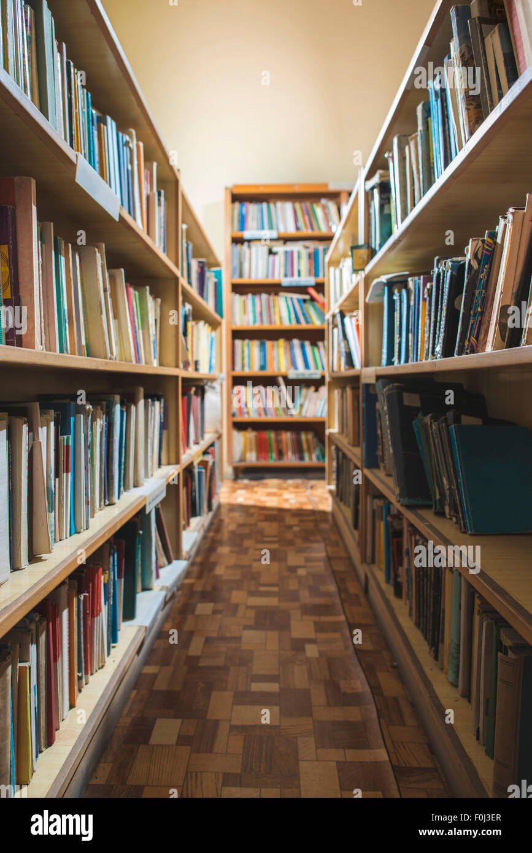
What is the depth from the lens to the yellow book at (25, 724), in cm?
87.0
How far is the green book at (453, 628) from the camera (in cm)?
114.9
